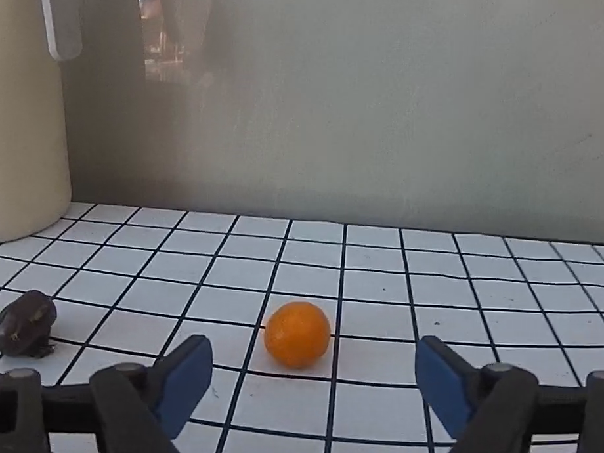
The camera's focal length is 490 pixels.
Two boxes are each made to snugly fit one item, the cream thermos jug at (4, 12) or the small orange fruit at (299, 329). Which box is made for the small orange fruit at (299, 329), the bigger box or the smaller box? Answer: the smaller box
If the length of the small orange fruit at (299, 329) is found by multiplying the length of the cream thermos jug by some factor, would a factor smaller than 1 be wrong? Answer: no
With only leftward moves allowed in the camera's view, which of the small orange fruit at (299, 329) or the cream thermos jug should be moved to close the gap between them? Answer: the small orange fruit
If I want a cropped picture showing the cream thermos jug without the small orange fruit at (299, 329), should I cut from the right or left side? Answer: right
Reading the photo as a north-up map, which of the small orange fruit at (299, 329) or the cream thermos jug would you reach first when walking in from its northern edge? Answer: the cream thermos jug
If a horizontal line swept down the image from its top edge, which would it touch first, the cream thermos jug or the small orange fruit at (299, 329)? Answer: the cream thermos jug
